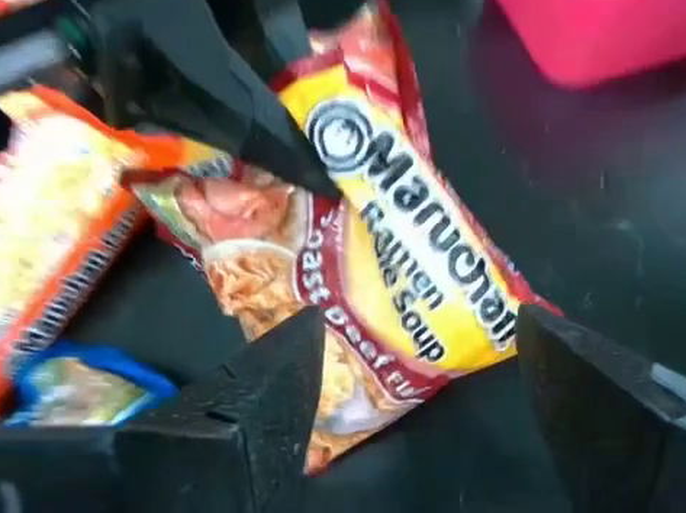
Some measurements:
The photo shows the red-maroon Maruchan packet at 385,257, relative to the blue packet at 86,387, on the right.
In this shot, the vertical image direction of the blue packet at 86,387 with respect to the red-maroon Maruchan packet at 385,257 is down.
